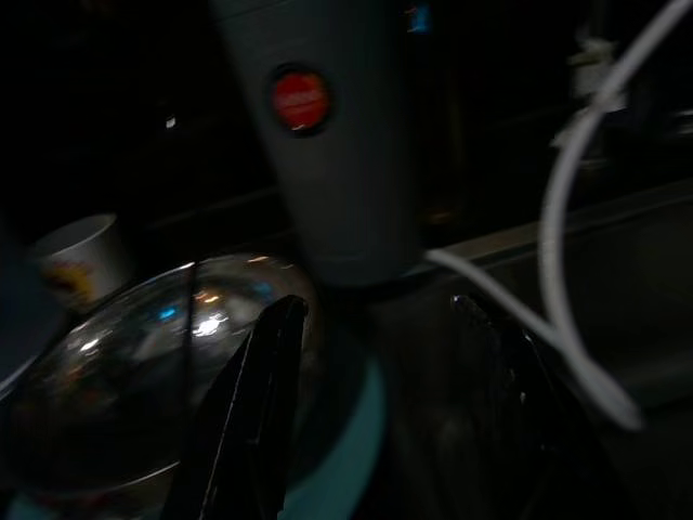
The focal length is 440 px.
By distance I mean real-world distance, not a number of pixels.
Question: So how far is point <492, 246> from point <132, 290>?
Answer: 29 cm

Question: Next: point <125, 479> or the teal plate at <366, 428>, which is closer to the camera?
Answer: Point <125, 479>

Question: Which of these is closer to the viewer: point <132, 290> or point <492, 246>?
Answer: Point <132, 290>

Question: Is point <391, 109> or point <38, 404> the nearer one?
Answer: Point <38, 404>

